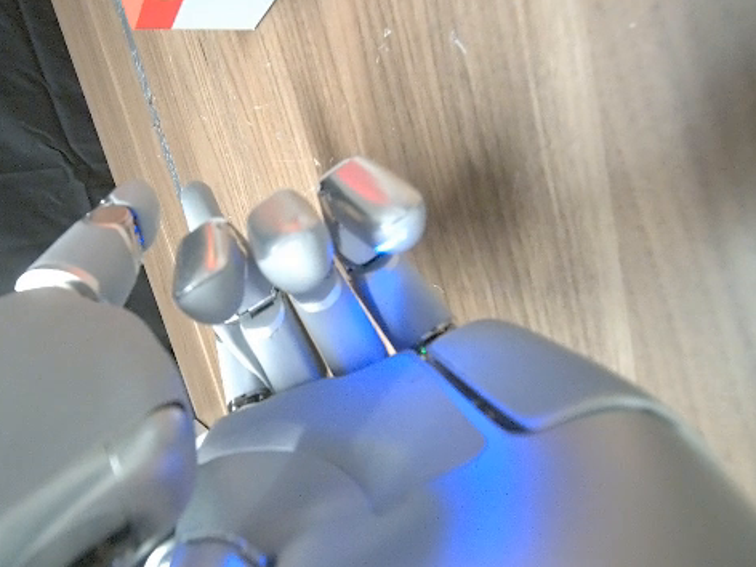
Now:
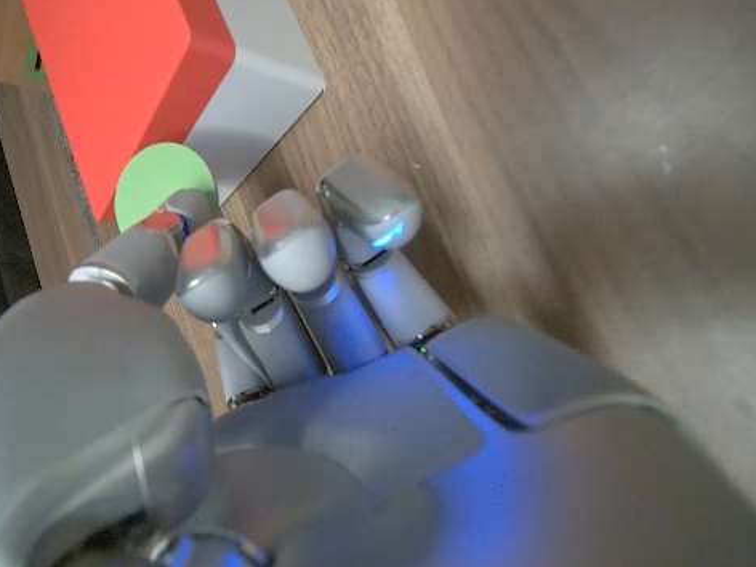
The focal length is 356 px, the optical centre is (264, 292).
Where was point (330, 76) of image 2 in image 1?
out of view
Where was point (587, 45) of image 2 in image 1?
out of view
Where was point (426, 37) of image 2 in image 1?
out of view
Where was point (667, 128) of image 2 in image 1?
out of view
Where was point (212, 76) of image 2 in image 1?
out of view
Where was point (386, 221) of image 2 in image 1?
moved
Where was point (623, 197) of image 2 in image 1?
out of view
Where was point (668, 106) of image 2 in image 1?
out of view
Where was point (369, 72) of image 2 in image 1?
out of view
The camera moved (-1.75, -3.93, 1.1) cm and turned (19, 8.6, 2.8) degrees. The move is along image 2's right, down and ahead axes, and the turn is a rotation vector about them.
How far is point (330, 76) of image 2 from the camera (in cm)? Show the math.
In image 1: out of view, so can't triangulate
Depth by eye ~ 17.2 cm
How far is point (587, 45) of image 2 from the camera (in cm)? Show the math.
In image 1: out of view, so can't triangulate
Depth by eye ~ 11.0 cm
